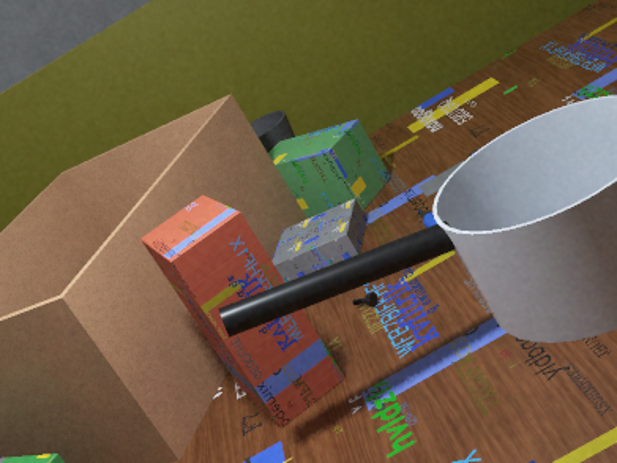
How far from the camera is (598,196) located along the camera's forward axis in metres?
0.638

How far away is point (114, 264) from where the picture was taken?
0.829m

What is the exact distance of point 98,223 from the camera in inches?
47.74

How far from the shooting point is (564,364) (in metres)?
0.673

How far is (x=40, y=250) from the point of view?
3.673 feet

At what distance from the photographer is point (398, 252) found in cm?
70.8

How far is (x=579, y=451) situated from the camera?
0.596m

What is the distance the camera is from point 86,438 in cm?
84.5

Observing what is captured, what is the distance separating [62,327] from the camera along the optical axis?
0.783 metres
